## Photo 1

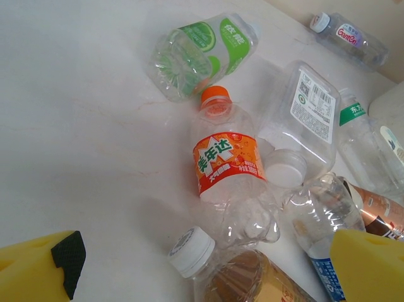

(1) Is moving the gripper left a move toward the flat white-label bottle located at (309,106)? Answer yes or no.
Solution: no
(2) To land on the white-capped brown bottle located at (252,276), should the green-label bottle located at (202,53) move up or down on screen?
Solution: down
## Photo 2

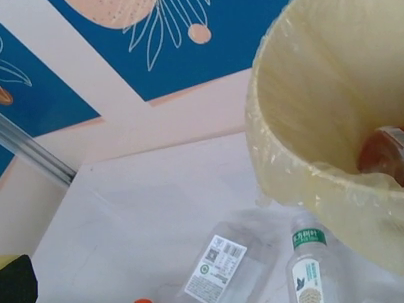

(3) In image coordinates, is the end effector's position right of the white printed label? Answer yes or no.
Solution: yes
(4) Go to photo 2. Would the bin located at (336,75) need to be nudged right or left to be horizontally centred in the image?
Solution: left
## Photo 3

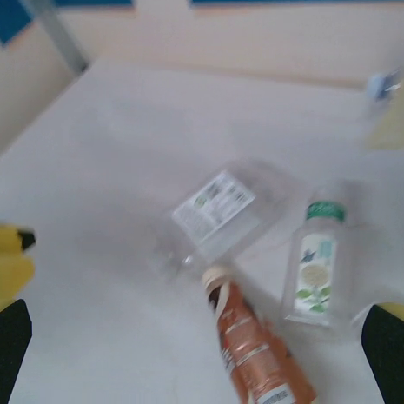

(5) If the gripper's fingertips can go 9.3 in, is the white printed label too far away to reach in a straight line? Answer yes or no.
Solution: yes
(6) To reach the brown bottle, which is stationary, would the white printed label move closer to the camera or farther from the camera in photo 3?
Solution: closer
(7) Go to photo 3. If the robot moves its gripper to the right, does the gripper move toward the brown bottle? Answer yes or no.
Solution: yes
